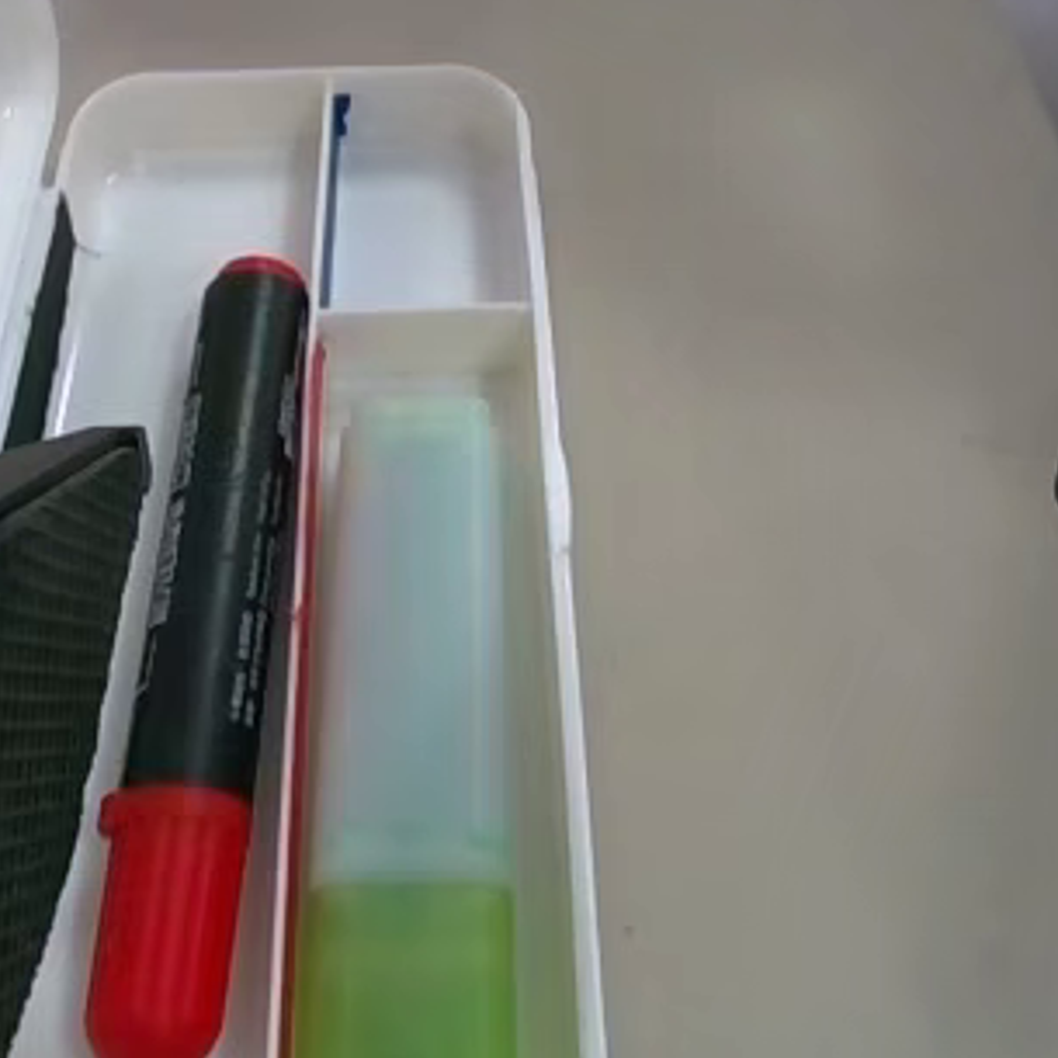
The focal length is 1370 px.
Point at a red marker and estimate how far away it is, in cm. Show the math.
Position in the image: (195, 681)
Edges: (146, 662), (266, 681)
Apparent span = sqrt((266 - 146)^2 + (681 - 662)^2) = 121 px
Physical span: about 1.6 cm
Depth = focal length * physical span / apparent span = 1370 * 1.6 / 121 = 18.1 cm
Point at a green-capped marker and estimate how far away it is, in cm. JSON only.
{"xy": [411, 910], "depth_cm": 16.6}
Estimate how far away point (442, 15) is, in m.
0.292
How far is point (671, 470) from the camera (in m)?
0.222
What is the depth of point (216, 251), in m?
0.246
